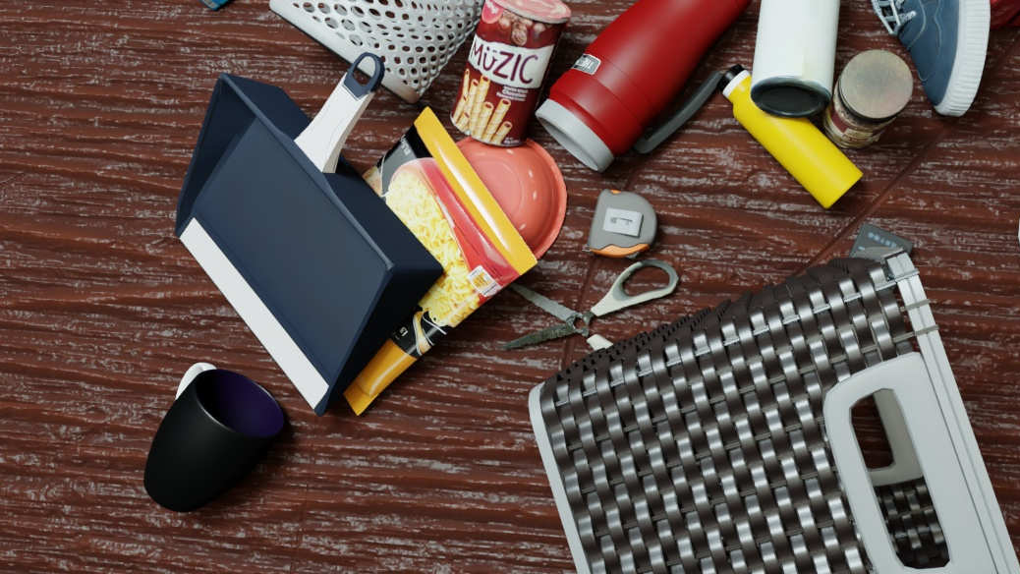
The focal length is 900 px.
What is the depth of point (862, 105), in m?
0.716
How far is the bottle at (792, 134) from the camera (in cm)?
77.6
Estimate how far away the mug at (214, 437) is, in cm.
76.0
